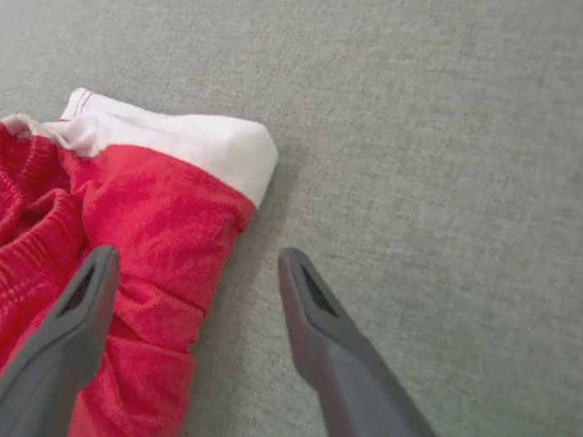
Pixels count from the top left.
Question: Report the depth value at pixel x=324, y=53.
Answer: 0.190 m

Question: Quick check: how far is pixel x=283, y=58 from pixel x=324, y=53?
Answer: 0.019 m

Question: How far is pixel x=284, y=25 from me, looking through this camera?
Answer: 0.205 m

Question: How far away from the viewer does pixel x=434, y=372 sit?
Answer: 0.131 m

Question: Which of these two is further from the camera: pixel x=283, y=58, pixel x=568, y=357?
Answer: pixel x=283, y=58

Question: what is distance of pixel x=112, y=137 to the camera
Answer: 0.163 m

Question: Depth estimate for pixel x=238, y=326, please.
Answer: 0.152 m

